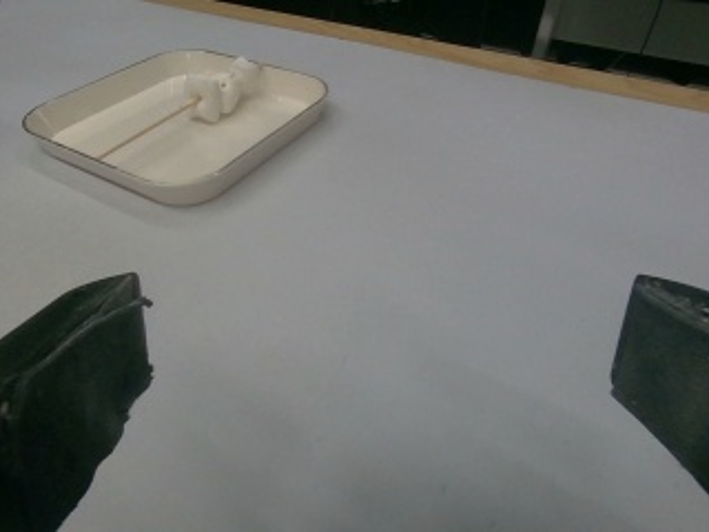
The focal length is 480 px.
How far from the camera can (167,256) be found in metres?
0.221

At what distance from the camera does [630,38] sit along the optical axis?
4.662 feet

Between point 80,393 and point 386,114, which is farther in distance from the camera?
point 386,114

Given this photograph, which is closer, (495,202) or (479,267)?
(479,267)

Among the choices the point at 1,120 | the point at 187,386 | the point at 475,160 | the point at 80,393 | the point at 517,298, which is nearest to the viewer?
the point at 80,393

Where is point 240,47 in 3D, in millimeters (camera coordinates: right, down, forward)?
(-100, -190, 413)

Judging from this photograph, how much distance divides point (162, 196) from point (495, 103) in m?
0.235

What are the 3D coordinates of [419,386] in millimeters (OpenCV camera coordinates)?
(23, 44, 176)

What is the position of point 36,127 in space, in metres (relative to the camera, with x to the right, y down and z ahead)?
(-0.196, -0.085, 0.284)

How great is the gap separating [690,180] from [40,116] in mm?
385

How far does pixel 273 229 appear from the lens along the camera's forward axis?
23.7 cm

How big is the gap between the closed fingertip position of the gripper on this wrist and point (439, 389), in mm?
77

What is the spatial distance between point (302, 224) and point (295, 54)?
8.96 inches

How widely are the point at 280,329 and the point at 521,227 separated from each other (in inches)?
5.16

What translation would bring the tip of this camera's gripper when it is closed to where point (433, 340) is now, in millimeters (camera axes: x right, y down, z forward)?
(28, 21, 78)

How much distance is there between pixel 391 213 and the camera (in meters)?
0.248

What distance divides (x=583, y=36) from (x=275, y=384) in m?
1.668

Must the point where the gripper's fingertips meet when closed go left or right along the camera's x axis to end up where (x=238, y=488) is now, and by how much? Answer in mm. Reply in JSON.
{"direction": "left", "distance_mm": 39}

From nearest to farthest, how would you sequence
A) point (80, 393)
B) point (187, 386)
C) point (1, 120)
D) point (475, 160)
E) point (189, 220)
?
point (80, 393)
point (187, 386)
point (189, 220)
point (475, 160)
point (1, 120)

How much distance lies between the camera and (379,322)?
0.646 ft

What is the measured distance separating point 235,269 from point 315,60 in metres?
0.246

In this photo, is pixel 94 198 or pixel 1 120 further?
pixel 1 120

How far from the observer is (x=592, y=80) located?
0.388 m

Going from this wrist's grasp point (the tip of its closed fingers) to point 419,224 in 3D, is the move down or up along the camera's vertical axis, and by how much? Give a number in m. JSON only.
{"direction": "up", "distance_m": 0.029}

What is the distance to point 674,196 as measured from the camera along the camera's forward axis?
0.265m

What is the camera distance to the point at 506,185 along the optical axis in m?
0.269

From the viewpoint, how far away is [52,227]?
0.233 meters
